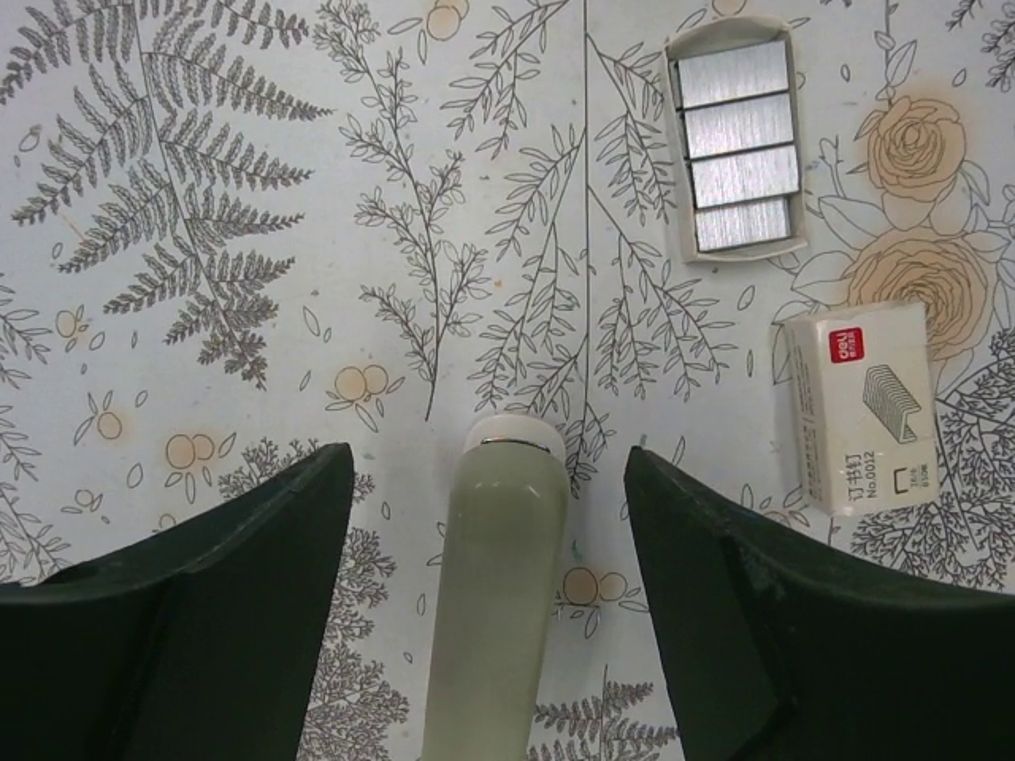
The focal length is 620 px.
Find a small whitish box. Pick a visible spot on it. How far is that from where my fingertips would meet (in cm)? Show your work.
Where the fingertips would meet: pixel (489, 461), depth ≈ 14.9 cm
Small whitish box: pixel (858, 360), depth ≈ 15.9 cm
Forward = object depth - fingertip depth = 15.9 - 14.9 = 1.0 cm
Right of the fingertips ≈ 9.5 cm
Down from the fingertips ≈ -2.5 cm
Distance = √(forward² + right² + down²) = √(1.0² + 9.5² + (-2.5)²) = 9.9 cm
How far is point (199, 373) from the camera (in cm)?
19.0
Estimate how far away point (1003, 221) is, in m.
0.169
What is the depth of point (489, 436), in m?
0.183
